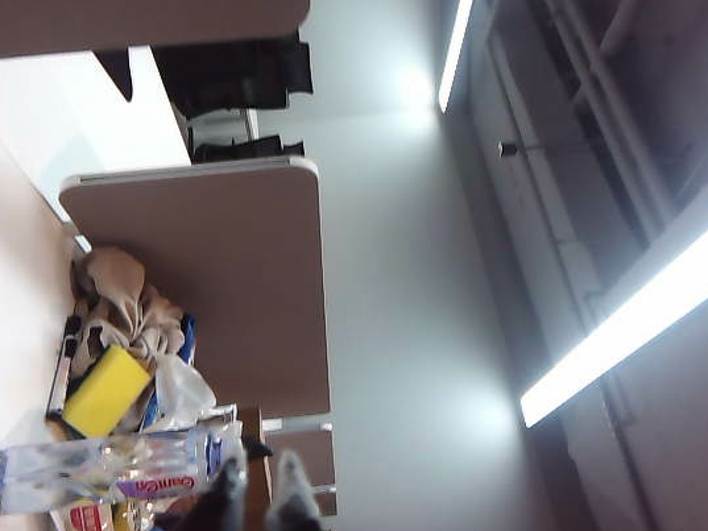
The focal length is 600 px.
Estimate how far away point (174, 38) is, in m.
0.540
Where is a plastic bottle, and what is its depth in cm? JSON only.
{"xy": [30, 478], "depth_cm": 56.6}
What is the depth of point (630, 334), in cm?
294.6
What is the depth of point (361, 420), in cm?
481.8
